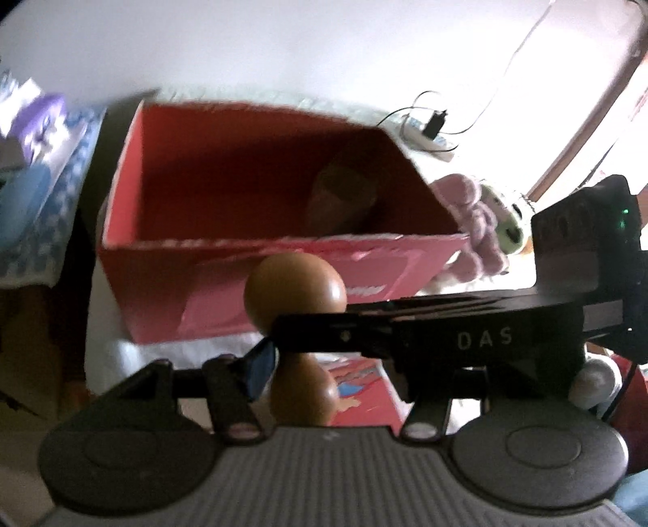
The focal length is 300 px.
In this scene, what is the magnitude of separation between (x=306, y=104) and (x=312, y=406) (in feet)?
2.197

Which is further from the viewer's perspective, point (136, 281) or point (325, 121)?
point (325, 121)

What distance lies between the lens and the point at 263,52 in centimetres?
51.7

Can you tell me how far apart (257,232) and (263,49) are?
1.545 feet

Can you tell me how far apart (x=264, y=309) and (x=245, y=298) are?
1.6cm

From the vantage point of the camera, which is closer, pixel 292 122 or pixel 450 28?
pixel 292 122

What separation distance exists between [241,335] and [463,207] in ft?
1.042

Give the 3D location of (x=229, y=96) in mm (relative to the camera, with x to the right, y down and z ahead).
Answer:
(-224, -369, 536)

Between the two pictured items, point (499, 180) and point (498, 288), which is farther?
point (499, 180)

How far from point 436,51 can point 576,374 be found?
2.711 feet

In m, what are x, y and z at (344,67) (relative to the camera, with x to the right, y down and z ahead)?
(0.023, -0.487, 0.605)

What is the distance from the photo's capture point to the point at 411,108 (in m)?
0.751

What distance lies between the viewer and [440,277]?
39.3 centimetres

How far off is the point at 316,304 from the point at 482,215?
0.330 meters

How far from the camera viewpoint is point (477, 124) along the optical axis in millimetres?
875

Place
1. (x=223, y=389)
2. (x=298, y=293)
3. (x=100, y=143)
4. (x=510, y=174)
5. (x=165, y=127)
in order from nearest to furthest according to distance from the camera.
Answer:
(x=223, y=389) → (x=298, y=293) → (x=165, y=127) → (x=100, y=143) → (x=510, y=174)

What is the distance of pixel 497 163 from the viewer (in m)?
1.080

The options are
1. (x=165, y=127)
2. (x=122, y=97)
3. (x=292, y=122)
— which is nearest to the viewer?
(x=165, y=127)

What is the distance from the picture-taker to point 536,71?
2.312ft

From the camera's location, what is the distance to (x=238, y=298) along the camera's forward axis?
207mm

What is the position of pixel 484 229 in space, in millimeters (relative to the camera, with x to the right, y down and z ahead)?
(205, -55, 374)

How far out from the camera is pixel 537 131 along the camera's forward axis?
3.173ft

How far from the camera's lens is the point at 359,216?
349 millimetres
